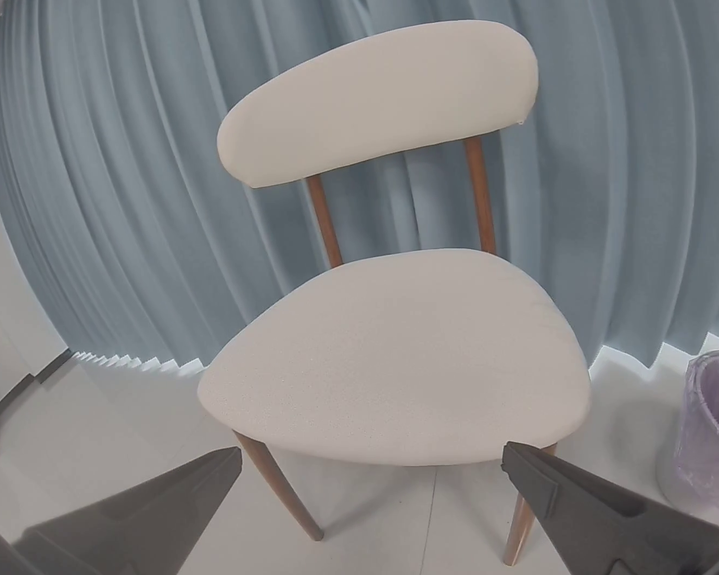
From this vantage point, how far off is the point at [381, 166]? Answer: 0.528 m
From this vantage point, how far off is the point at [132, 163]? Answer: 0.682 m
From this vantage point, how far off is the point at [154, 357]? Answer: 1.137 m
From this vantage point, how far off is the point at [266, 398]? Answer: 0.247 m
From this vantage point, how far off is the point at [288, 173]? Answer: 0.453 m
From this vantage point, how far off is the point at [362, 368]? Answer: 0.249 m
